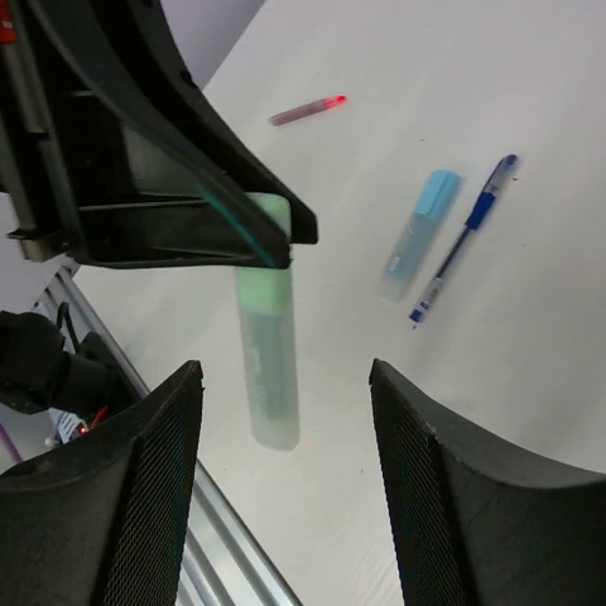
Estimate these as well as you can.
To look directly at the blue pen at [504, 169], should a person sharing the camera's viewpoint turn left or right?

right

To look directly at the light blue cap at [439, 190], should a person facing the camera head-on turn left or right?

left

